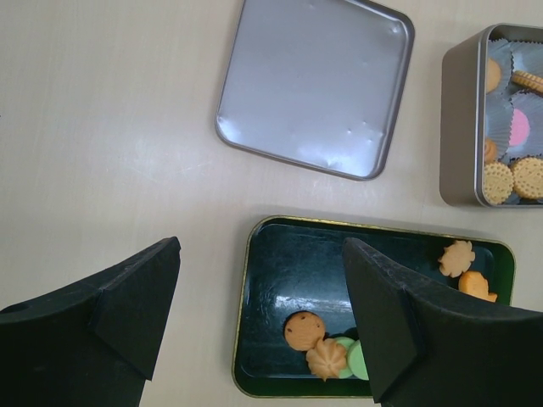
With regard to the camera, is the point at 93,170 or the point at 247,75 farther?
the point at 247,75

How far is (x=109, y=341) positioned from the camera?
3.41 inches

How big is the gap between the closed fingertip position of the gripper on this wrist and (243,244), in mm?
190

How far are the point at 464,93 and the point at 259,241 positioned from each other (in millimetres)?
263

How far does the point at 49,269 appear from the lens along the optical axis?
30.2 cm

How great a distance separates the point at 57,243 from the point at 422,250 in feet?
1.231

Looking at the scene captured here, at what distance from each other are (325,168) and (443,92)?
165 millimetres

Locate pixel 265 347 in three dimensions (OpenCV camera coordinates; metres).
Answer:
(-0.008, 0.144, 0.344)

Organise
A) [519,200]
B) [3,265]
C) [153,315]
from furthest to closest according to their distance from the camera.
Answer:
[519,200], [3,265], [153,315]

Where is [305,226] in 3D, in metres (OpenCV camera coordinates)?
(0.033, 0.019, 0.346)

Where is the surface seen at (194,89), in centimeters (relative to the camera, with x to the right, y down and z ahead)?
(-7.7, -11.5, 32.1)

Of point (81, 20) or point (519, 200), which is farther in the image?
point (519, 200)

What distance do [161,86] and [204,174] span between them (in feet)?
0.300

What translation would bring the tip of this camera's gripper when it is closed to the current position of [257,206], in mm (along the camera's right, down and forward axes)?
(-11, -18, 189)

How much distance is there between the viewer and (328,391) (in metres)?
0.343

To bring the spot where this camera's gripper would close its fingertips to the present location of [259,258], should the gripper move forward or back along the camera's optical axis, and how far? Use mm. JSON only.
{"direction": "forward", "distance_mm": 189}

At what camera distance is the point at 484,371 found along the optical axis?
55 mm

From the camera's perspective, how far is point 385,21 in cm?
35.5

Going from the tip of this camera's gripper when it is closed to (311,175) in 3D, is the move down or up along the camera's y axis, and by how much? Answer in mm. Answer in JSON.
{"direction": "up", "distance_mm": 51}

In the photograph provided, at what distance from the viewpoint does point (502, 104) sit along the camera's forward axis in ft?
1.163

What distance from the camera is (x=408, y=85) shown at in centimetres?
36.7

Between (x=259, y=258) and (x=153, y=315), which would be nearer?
(x=153, y=315)

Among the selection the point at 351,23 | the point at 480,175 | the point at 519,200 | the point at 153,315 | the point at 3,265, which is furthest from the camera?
the point at 519,200

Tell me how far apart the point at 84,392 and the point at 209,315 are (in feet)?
0.871

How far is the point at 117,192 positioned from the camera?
31.1 centimetres

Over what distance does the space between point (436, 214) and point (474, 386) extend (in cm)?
35.8

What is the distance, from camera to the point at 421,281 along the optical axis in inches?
3.63
